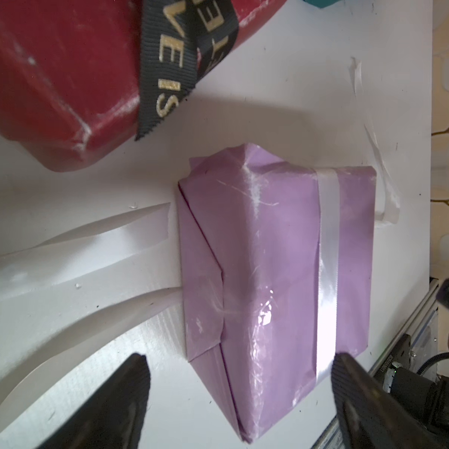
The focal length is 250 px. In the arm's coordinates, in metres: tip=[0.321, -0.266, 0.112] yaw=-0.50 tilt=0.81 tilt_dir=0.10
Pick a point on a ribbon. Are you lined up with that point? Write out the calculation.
Ribbon: at (328, 183)
Where the gripper would land if lowered straight down: (148, 299)
Gap right in the image: about 0.082 m
Gap up in the image: about 0.071 m
Image right, in the arm's axes = (cos(yaw), sin(yaw)) = (cos(-0.50), sin(-0.50)) = (0.878, -0.479)
Image up, in the arm's axes = (-sin(yaw), cos(yaw)) = (0.479, 0.878)
Move = gap right * image right + gap up * image up = 0.082 * (0.878, -0.479) + 0.071 * (0.479, 0.878) = (0.106, 0.023) m
Goal = tip + move = (0.321, -0.266) + (0.106, 0.023) = (0.427, -0.243) m
Distance to move = sqrt(0.106^2 + 0.023^2) = 0.108 m
Lined up (within 0.02 m)? 0.108 >= 0.02, so no
